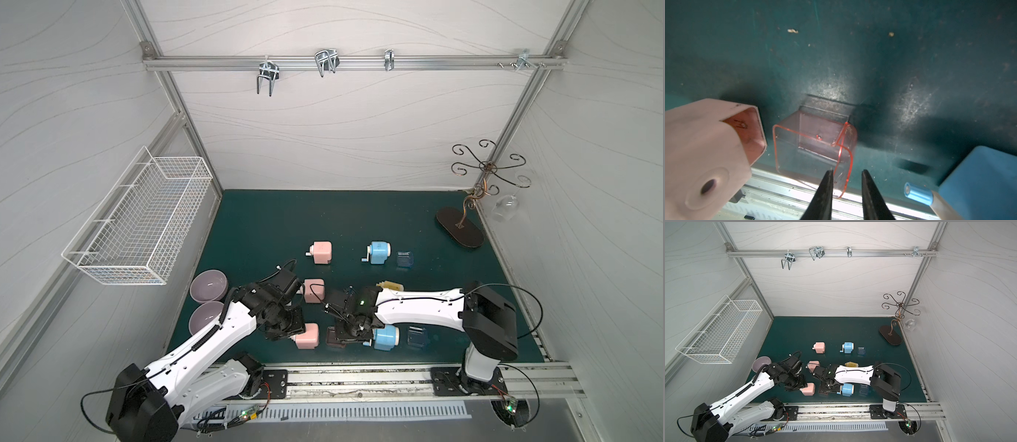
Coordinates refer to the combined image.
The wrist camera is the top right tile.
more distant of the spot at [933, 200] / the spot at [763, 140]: spot at [763, 140]
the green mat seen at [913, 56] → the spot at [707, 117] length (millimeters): 149
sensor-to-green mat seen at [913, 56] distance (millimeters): 79
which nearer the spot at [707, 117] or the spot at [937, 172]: spot at [707, 117]
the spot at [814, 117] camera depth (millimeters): 112
